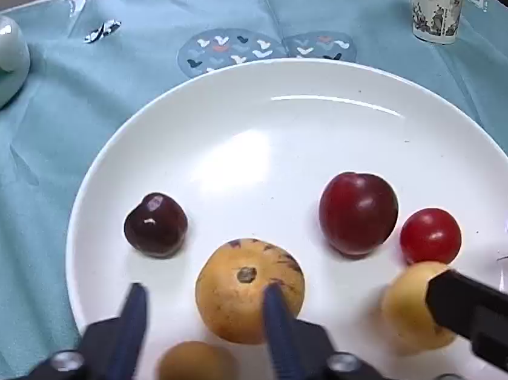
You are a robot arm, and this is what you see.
Comparing the dark maroon fruit at (154, 226) with the plate, the nearer to the camera is the dark maroon fruit.
For the dark maroon fruit at (154, 226), the width is 3 cm.
The Euclidean distance from the dark maroon fruit at (154, 226) to the pale yellow fruit at (403, 303) measures 12 cm.
